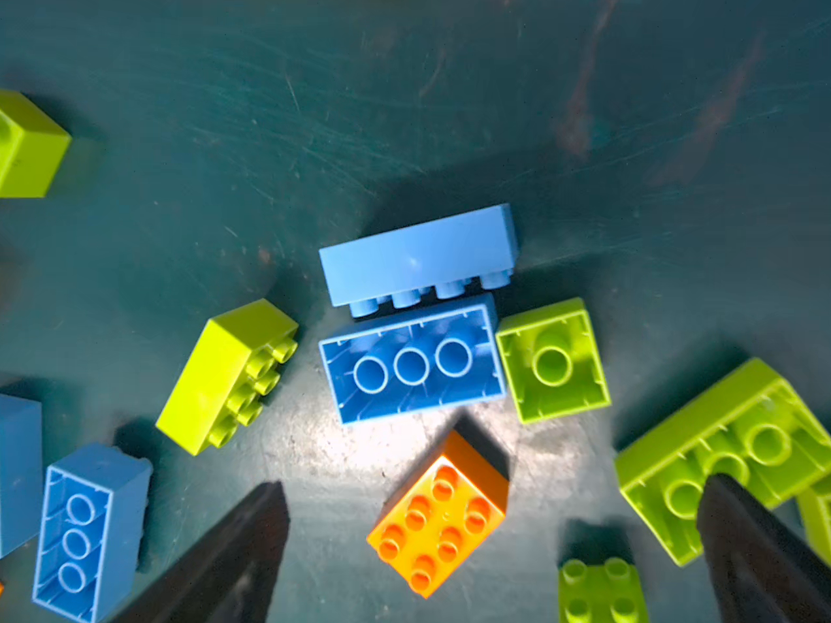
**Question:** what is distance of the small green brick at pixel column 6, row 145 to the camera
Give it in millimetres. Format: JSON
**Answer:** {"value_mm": 176}

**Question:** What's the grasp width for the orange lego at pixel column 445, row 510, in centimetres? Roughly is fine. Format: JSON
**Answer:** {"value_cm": 3}

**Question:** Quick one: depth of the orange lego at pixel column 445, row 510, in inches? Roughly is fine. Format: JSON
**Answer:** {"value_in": 7}

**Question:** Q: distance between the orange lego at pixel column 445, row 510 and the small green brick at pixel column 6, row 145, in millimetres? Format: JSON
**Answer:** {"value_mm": 220}

